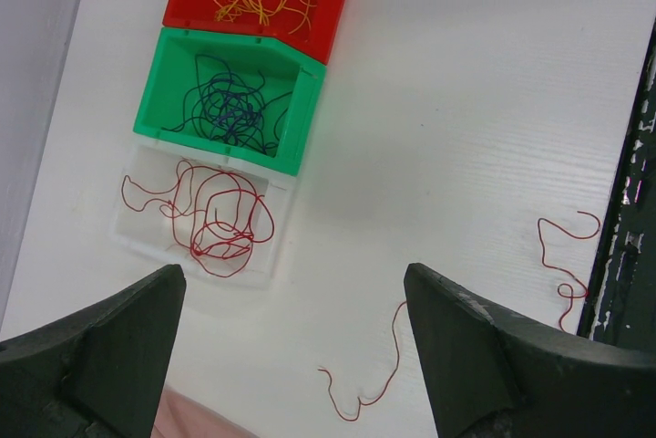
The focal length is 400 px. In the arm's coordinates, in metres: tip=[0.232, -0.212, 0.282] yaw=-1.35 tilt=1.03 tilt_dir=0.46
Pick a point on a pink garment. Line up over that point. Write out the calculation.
Pink garment: at (186, 420)
Where the gripper would land: (396, 263)
Gap right in the image ≈ -0.236 m
Gap up in the image ≈ -0.177 m
Image right, in the arm's axes = (cos(yaw), sin(yaw)) = (cos(-1.35), sin(-1.35)) = (0.219, -0.976)
Image up, in the arm's axes = (-sin(yaw), cos(yaw)) = (0.976, 0.219)
Move = gap right × image right + gap up × image up = -0.236 × (0.219, -0.976) + (-0.177) × (0.976, 0.219) = (-0.224, 0.192) m
Goal = tip + move = (0.232, -0.212) + (-0.224, 0.192) = (0.008, -0.020) m
Distance to move = √((-0.224)² + 0.192²) = 0.295 m
Lined up before the move (within 0.02 m)? 0.295 ≥ 0.02, so no
